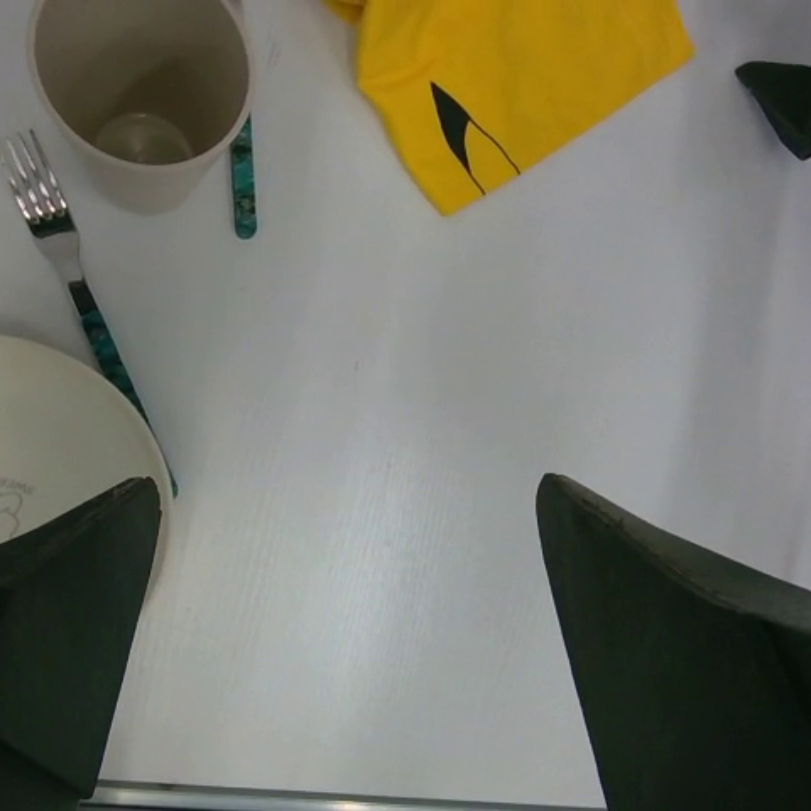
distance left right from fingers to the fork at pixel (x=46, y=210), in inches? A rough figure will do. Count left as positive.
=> +7
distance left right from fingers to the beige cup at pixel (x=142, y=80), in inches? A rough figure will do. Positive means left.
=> +4
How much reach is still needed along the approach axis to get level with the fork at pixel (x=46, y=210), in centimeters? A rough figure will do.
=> 24
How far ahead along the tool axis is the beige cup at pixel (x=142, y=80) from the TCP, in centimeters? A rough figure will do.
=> 27
